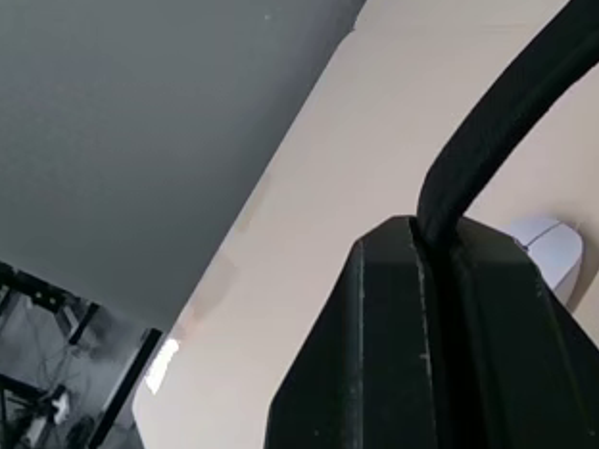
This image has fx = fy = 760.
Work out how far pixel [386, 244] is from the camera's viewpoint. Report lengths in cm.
8.2
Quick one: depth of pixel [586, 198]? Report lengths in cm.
31.4
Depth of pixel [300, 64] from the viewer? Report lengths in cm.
72.2
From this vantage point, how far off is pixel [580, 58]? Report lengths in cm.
7.0
